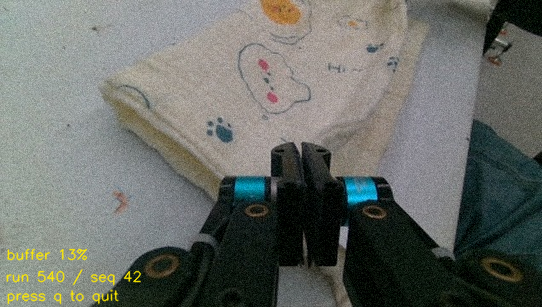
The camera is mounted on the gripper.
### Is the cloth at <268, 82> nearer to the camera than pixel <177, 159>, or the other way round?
pixel <177, 159>

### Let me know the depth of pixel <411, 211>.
15.6 cm

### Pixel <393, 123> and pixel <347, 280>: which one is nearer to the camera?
pixel <347, 280>

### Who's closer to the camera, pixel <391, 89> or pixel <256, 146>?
pixel <256, 146>

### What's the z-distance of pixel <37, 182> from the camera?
12.4 cm

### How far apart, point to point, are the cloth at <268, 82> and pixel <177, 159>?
8.6 cm

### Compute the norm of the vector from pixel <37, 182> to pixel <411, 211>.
18.9 cm

